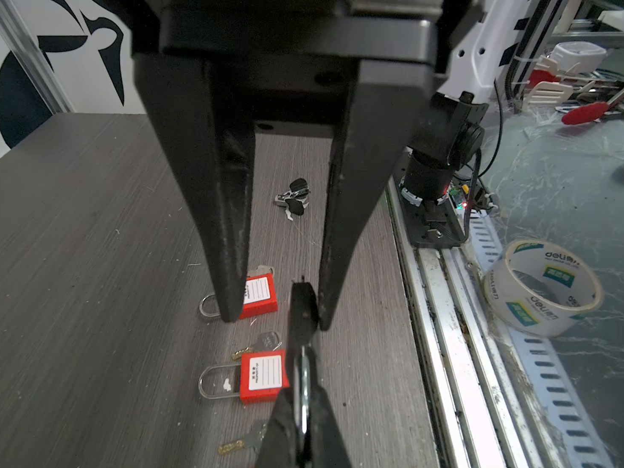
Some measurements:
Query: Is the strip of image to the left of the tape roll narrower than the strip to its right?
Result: no
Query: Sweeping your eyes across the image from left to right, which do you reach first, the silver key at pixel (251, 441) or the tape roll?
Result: the silver key
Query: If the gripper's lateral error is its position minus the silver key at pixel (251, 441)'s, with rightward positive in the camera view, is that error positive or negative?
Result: positive
